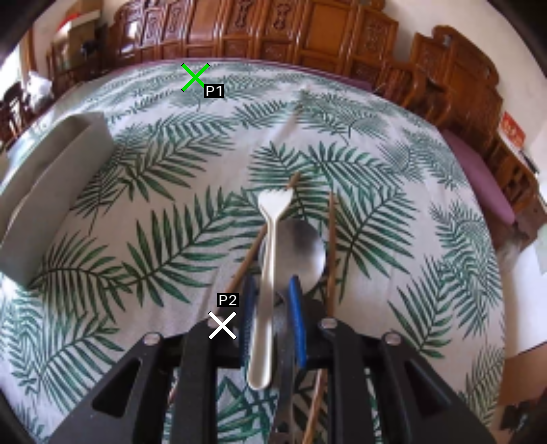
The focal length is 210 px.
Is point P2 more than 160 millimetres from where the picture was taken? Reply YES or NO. NO
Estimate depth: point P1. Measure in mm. Somewhere near 336 millimetres.
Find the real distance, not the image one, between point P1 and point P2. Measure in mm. 468 millimetres
